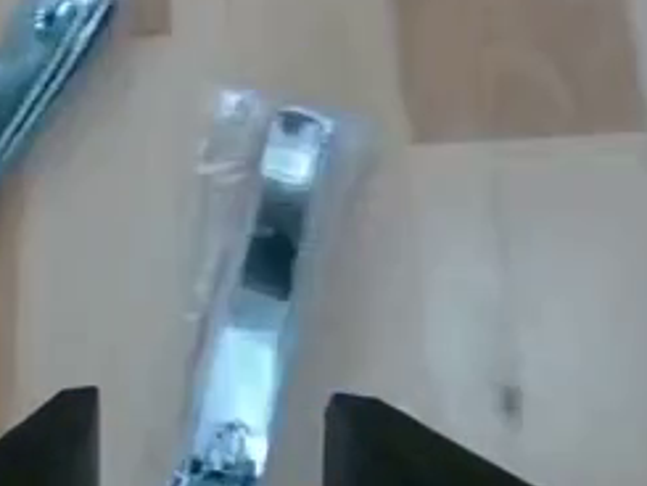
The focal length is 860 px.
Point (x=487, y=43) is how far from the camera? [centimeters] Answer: The camera is 17.9 centimeters from point (x=487, y=43).
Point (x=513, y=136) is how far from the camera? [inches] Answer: I'd estimate 6.9 inches.
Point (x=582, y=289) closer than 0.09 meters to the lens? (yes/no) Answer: no
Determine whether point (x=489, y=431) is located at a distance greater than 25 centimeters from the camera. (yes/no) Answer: no
